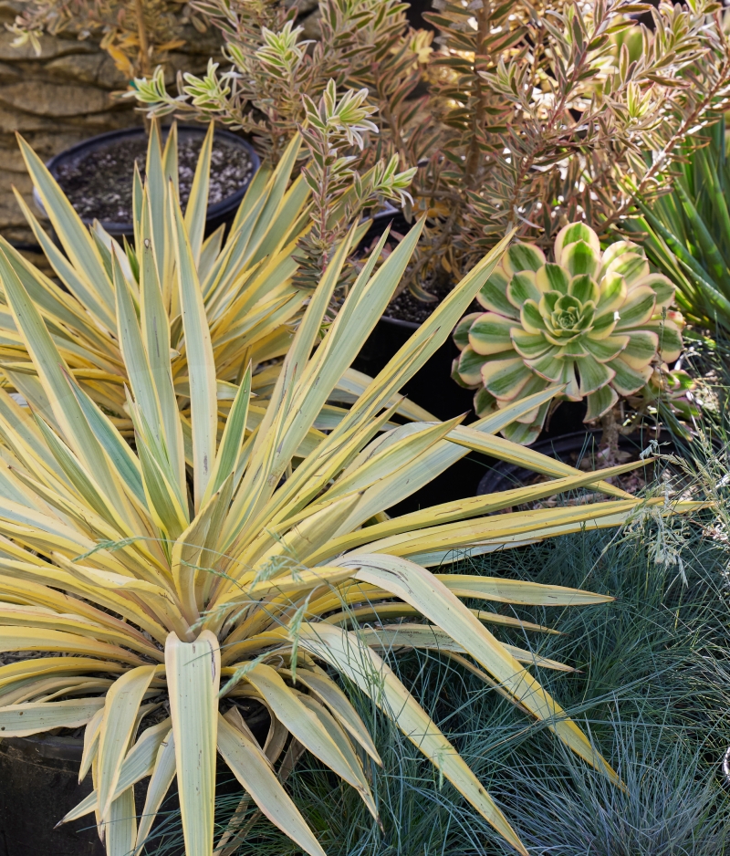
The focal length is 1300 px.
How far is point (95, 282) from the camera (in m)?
1.175
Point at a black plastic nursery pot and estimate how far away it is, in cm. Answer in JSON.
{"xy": [134, 140], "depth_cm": 173.4}
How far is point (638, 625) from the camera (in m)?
0.977
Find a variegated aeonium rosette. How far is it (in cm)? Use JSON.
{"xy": [567, 327], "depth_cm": 106.9}
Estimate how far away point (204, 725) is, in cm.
84.4
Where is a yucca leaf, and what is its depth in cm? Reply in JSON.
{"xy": [197, 359], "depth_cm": 101.8}
